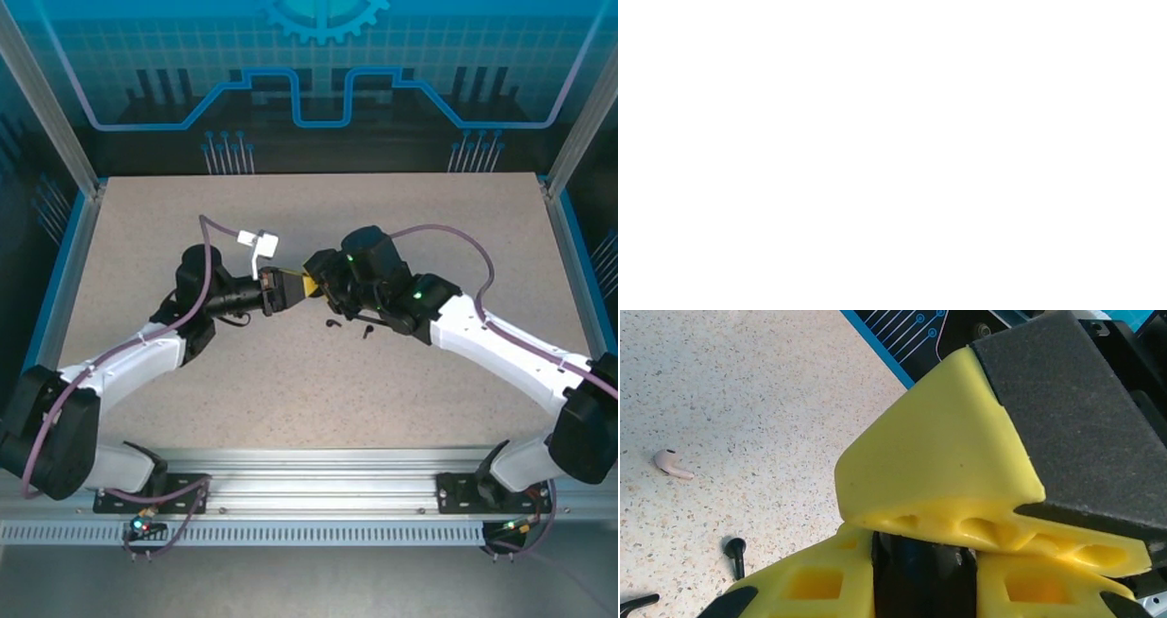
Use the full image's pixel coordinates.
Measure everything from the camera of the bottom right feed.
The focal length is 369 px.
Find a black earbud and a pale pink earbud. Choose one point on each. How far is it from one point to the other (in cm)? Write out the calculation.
Black earbud: at (736, 551), depth ≈ 28.8 cm
Pale pink earbud: at (672, 462), depth ≈ 29.1 cm
Difference in the image plane ≈ 8.8 cm
Depth difference = 29.1 - 28.8 = 0.3 cm
Straight-line distance = √(difference in the image plane² + depth difference²) = √(8.8² + 0.3²) = 8.8 cm
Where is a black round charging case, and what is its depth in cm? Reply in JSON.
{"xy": [924, 590], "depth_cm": 6.8}
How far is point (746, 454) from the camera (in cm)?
35.7
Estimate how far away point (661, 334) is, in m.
0.37
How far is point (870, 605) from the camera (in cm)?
6.2
